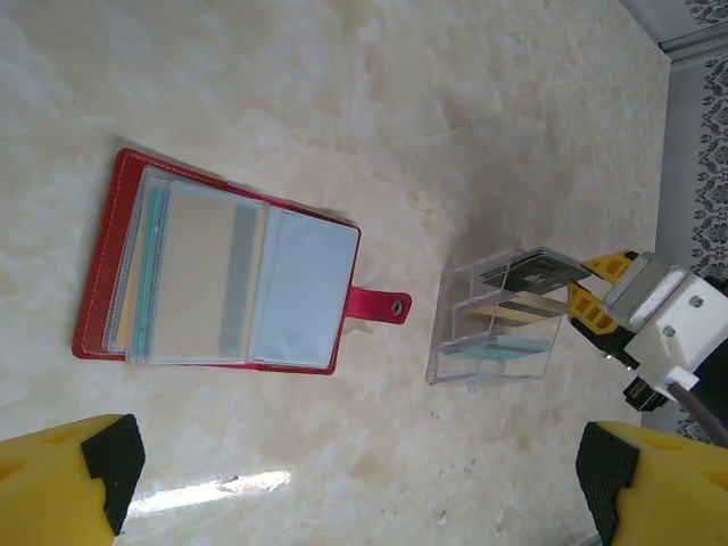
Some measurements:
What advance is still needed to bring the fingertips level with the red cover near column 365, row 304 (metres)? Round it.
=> 0.21 m
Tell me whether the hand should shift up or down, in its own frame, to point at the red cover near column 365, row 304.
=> Down
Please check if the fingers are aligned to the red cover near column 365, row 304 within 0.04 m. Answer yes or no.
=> No
